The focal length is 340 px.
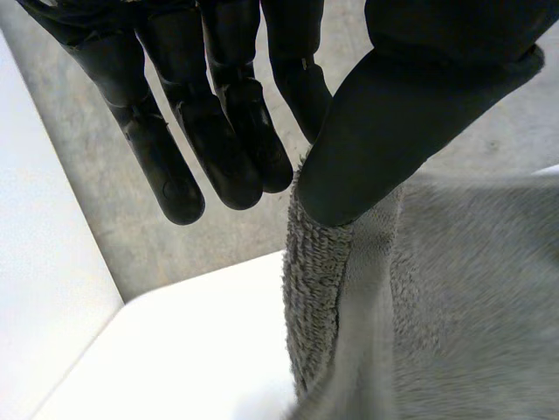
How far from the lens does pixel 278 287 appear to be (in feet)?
1.798

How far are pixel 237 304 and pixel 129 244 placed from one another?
0.884 feet

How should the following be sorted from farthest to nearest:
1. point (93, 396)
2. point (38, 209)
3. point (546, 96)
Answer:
point (546, 96)
point (38, 209)
point (93, 396)

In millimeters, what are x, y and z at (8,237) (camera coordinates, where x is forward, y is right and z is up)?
(442, -354, -32)

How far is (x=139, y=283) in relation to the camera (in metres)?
0.673

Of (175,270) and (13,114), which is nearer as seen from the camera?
(13,114)

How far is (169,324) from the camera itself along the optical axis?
0.524 meters

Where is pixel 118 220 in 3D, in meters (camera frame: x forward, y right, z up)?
(0.644, -0.305, -0.013)

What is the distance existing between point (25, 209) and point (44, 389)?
24.5 cm

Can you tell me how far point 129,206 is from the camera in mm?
639

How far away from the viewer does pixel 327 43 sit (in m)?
0.597

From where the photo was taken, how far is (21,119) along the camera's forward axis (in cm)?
54.5

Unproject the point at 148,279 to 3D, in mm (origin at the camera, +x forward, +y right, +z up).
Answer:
(673, -259, -131)

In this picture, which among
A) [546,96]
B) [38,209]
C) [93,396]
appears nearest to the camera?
[93,396]

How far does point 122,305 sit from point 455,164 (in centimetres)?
69.4

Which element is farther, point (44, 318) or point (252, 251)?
point (252, 251)

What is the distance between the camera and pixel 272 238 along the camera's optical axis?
670mm

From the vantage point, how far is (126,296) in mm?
669

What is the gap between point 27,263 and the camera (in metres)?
0.459

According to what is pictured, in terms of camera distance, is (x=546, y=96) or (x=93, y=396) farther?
(x=546, y=96)

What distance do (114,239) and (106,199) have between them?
0.252ft

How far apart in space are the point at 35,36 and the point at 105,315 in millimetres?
483

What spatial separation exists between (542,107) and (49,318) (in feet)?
2.957
